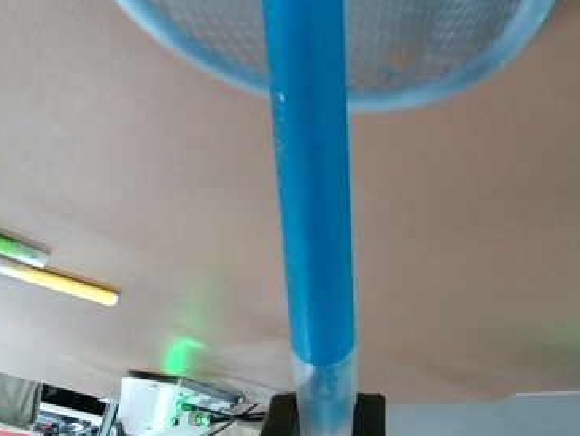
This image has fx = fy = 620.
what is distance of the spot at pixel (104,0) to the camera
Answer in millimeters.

Around 281 millimeters.

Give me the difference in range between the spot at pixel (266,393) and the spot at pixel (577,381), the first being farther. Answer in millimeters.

It's 514 millimeters deeper.

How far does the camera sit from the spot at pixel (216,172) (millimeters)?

407 millimeters.

